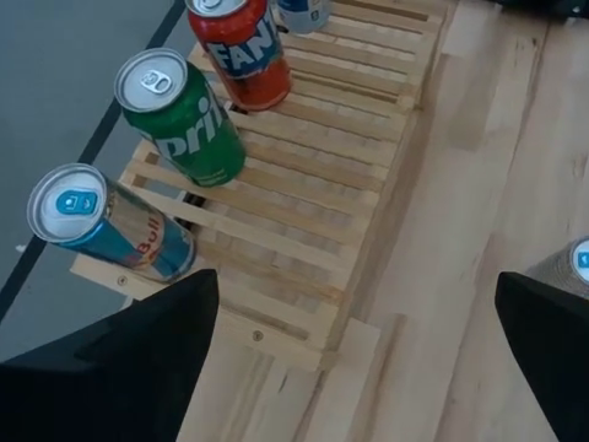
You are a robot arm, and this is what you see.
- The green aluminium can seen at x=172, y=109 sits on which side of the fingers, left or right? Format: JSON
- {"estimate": "left"}
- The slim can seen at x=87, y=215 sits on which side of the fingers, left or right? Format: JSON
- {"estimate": "left"}
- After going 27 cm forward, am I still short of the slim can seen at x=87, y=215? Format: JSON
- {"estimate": false}
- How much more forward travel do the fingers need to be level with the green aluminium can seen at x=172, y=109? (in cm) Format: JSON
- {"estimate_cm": 18.7}
